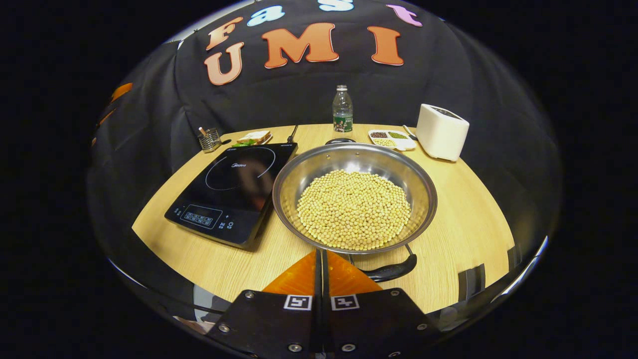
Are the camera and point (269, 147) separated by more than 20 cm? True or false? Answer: true
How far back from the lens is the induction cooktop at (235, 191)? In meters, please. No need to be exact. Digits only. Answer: 0.26
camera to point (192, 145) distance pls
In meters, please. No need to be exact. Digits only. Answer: 0.77
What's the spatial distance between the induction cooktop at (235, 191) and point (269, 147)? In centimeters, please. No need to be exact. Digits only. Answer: 19
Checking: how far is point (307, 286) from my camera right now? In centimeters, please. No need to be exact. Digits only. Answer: 8
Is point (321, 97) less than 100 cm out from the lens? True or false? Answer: true
